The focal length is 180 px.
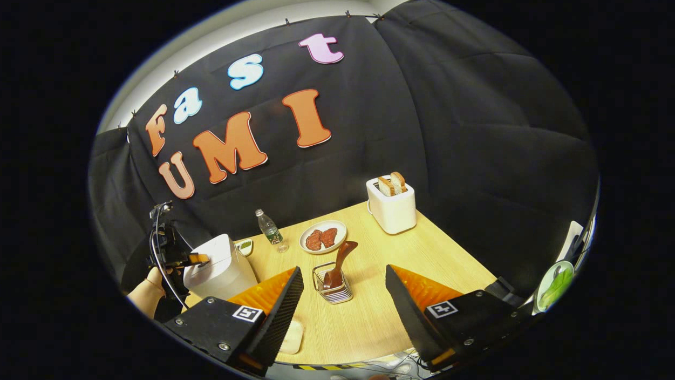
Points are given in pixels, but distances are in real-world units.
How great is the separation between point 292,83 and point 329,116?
0.882 feet

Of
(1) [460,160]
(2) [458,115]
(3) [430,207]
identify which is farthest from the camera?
(3) [430,207]

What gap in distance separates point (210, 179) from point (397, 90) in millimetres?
1122

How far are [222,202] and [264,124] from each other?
1.728 ft

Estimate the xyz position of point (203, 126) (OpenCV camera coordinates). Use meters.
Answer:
(-0.689, -0.372, 0.621)

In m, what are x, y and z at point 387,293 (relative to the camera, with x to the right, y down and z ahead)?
(0.126, 0.300, 0.352)

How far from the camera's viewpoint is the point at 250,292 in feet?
0.293

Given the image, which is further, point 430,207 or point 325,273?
point 430,207

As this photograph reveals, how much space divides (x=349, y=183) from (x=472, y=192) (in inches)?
24.59

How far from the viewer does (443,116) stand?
24.52 inches

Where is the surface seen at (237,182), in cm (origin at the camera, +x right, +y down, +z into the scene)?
(-51.2, -4.8, 77.8)

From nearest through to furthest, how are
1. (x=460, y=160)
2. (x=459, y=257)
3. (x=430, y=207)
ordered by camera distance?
1. (x=459, y=257)
2. (x=460, y=160)
3. (x=430, y=207)

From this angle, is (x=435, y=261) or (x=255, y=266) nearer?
(x=435, y=261)

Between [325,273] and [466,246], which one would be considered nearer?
[325,273]

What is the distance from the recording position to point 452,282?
304 mm

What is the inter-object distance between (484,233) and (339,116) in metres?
0.961

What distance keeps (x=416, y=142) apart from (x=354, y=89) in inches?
17.92

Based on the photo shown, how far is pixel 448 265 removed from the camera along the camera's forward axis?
361 mm

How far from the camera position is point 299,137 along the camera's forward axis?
762 mm

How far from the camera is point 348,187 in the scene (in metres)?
0.894

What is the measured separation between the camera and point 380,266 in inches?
17.80

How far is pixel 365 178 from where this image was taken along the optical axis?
890 mm

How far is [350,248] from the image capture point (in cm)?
35.2
